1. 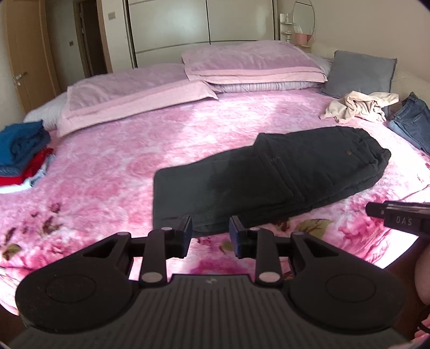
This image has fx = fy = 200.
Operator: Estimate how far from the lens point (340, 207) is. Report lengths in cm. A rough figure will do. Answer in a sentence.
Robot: Its depth is about 32 centimeters.
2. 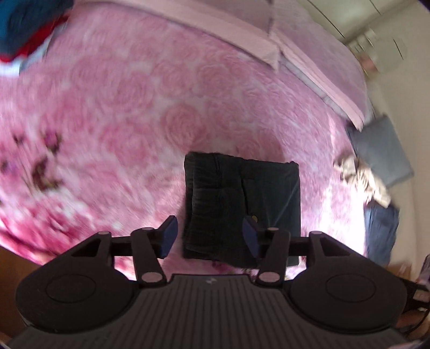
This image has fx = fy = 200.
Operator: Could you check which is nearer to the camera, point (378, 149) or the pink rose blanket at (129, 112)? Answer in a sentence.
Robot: The pink rose blanket at (129, 112) sits closer.
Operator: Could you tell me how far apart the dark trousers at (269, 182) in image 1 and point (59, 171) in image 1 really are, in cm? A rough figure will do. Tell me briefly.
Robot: Estimated: 64 centimeters.
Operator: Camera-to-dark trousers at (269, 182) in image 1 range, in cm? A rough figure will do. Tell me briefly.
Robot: 37 centimeters, roughly.
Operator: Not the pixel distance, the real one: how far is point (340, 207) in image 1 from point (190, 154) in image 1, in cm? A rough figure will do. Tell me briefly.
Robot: Best guess: 40 centimeters.
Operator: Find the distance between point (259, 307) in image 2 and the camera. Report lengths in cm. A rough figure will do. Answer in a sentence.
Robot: It's roughly 5 centimeters from the lens.
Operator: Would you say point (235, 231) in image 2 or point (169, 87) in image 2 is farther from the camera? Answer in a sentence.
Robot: Point (169, 87) in image 2 is the farther one.
